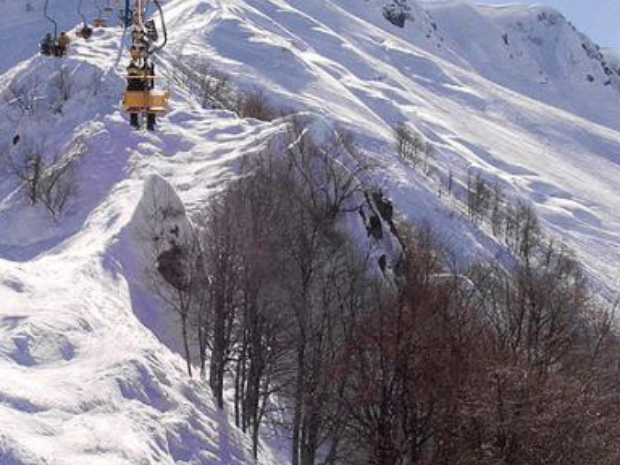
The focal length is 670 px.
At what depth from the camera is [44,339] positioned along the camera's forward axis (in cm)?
1795

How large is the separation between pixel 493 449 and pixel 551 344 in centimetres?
1091

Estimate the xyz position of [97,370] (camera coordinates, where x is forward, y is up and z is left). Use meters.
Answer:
(17.24, -3.65, 5.59)

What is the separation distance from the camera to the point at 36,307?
19.5 metres

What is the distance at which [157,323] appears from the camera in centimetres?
2669

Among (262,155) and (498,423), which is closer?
(498,423)

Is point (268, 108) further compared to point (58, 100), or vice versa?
point (268, 108)

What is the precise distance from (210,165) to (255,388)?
64.0 feet

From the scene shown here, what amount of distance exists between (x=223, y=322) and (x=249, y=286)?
5.68 feet

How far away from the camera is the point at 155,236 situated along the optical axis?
30.9 m

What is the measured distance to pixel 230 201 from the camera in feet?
110

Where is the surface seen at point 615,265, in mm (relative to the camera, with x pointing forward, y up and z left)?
(84209, -3765, -34959)

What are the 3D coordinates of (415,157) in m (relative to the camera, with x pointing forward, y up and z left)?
(79.81, 8.67, -11.90)

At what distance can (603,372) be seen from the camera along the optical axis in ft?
88.7

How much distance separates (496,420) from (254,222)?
1449 cm

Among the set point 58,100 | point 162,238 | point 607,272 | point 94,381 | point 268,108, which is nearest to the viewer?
point 94,381

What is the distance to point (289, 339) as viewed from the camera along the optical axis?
26.7m

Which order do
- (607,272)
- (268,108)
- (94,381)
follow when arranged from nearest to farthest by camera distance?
(94,381)
(268,108)
(607,272)

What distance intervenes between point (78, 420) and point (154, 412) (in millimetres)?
3085

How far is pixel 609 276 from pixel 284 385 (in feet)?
204

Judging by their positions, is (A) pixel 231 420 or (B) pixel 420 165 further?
(B) pixel 420 165

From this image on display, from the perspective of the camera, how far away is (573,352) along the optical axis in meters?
32.5

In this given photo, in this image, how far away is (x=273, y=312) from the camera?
2671 centimetres
